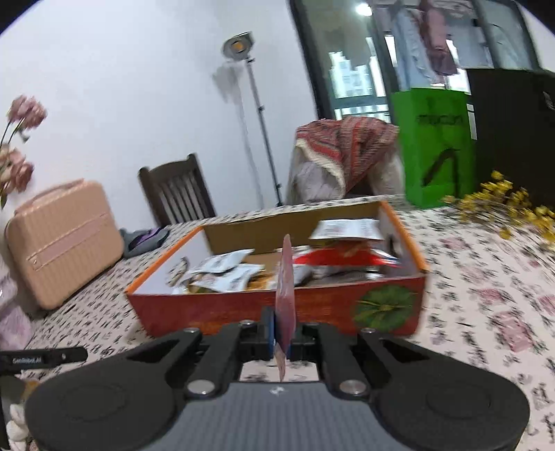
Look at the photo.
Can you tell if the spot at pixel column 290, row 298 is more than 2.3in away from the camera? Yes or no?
Yes
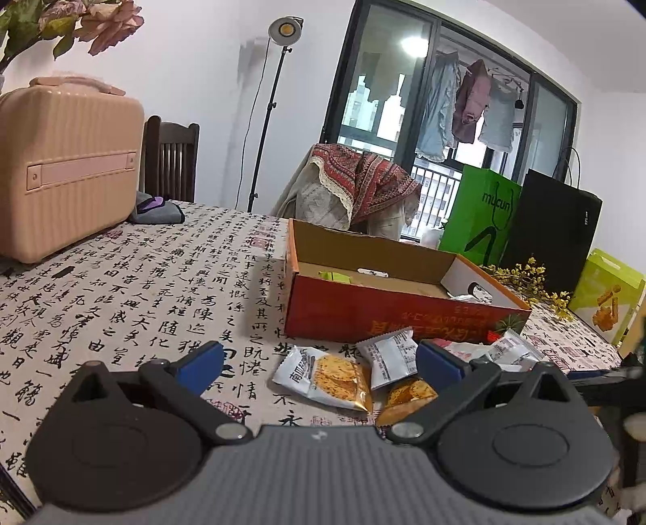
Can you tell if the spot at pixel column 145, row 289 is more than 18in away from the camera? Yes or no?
No
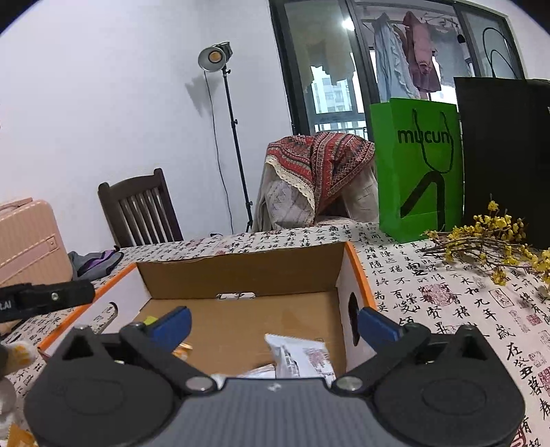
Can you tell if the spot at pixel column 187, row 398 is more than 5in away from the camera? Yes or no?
No
